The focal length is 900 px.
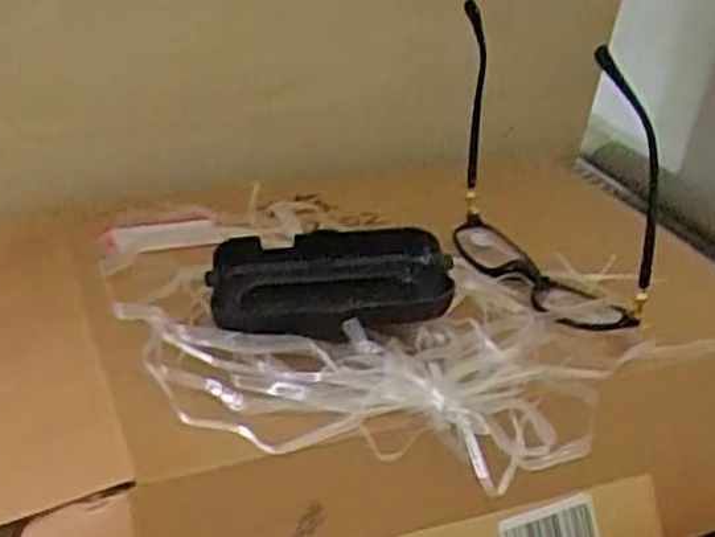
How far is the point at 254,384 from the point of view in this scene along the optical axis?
1.231 ft

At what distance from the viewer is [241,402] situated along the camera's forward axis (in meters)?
0.372

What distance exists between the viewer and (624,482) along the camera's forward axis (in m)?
0.408

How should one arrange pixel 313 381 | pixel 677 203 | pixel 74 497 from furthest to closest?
1. pixel 677 203
2. pixel 313 381
3. pixel 74 497

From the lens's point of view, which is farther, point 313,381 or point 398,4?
point 398,4

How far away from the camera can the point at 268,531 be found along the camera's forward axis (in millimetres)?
348

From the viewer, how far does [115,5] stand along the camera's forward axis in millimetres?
530

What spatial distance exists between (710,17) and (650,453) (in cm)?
45.0

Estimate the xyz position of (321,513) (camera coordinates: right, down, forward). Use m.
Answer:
(-0.014, 0.097, 0.354)

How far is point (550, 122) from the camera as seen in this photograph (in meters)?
0.735

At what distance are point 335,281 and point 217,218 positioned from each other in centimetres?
11.6

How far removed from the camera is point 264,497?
13.67 inches

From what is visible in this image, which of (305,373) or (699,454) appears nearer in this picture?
(305,373)

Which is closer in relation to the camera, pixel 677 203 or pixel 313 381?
pixel 313 381

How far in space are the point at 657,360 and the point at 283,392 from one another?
18.1cm

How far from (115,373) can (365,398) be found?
108 millimetres

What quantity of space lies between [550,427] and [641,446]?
2.23 inches

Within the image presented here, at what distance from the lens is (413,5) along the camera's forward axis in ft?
2.063

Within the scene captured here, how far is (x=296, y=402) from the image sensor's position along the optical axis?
368mm

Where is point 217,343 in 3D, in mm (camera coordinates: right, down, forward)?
(-60, 32, 387)

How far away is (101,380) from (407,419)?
0.131 m

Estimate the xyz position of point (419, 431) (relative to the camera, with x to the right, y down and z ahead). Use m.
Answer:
(0.025, 0.067, 0.365)

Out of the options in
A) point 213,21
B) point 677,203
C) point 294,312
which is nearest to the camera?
point 294,312
